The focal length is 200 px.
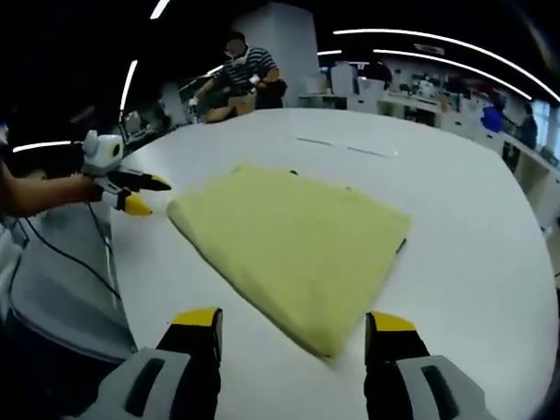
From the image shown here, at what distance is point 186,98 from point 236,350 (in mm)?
5946

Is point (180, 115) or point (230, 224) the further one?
point (180, 115)

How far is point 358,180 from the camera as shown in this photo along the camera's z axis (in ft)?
1.08

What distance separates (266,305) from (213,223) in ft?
0.54

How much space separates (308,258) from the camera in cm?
20.6

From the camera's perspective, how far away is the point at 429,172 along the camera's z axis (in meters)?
0.33

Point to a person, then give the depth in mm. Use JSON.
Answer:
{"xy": [245, 71], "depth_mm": 1322}

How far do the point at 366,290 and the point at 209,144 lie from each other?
2.434 ft

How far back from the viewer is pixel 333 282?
17.6 cm

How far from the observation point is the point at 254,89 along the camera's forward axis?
1.34m

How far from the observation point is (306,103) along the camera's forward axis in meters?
2.70

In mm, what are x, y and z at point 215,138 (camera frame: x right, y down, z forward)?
(-288, -319, 798)

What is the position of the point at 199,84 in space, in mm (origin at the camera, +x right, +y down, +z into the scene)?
(-2315, -3586, 4418)

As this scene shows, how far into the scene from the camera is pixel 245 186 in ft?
1.18

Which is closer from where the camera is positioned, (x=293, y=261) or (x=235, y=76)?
(x=293, y=261)

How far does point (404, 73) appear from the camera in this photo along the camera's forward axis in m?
3.63

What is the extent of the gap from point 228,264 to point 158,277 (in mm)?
104
